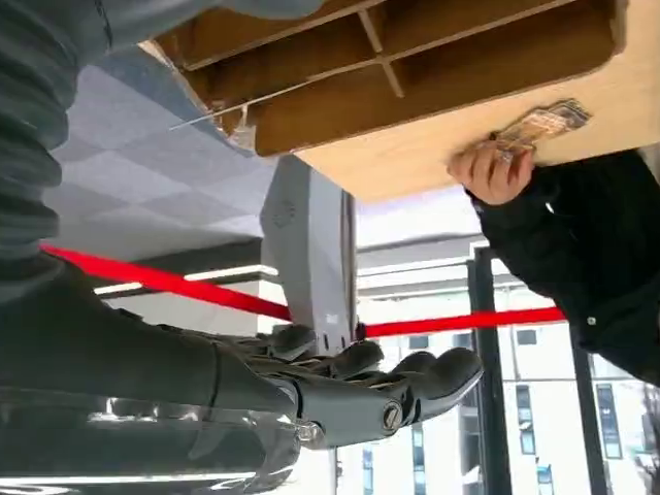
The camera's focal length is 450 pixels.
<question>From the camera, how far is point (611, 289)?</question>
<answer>Approx. 26.6 in</answer>
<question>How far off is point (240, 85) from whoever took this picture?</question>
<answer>Approx. 9.9 in</answer>
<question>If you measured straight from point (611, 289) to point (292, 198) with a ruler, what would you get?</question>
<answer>Approx. 38.6 in</answer>
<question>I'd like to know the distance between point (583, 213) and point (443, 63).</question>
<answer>Approx. 23.9 in</answer>
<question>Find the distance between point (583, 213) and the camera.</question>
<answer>Approx. 27.9 in</answer>
